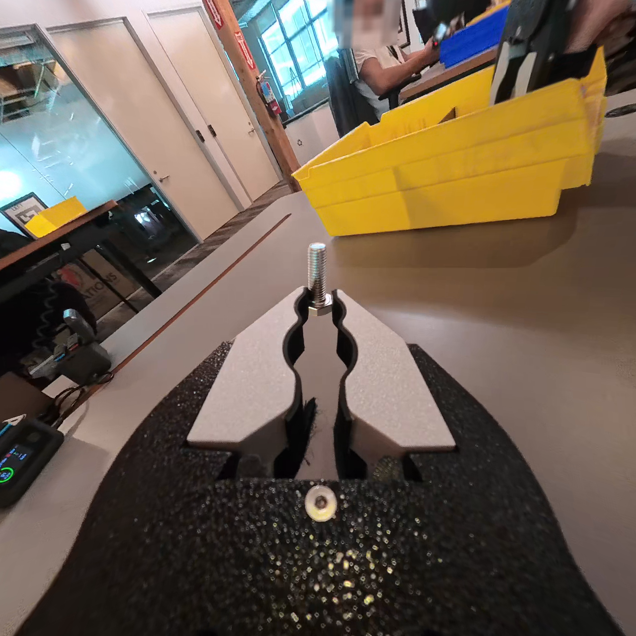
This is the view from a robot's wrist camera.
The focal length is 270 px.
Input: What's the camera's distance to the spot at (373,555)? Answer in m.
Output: About 0.04 m
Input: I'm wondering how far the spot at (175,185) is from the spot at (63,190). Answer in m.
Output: About 1.21 m
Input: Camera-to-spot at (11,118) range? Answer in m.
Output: About 2.55 m
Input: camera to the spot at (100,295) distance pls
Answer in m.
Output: About 3.20 m
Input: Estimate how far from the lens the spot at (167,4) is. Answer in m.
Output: About 3.36 m
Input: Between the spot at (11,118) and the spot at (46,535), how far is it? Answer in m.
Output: About 4.13 m
